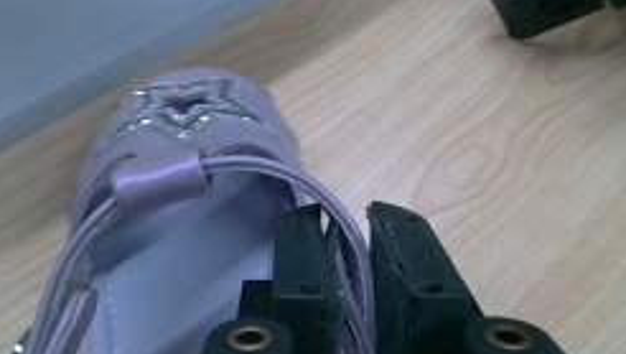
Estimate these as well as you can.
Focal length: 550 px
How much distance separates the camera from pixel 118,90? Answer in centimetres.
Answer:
about 21.5 centimetres
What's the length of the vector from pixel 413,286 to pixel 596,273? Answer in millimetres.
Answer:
about 142 millimetres
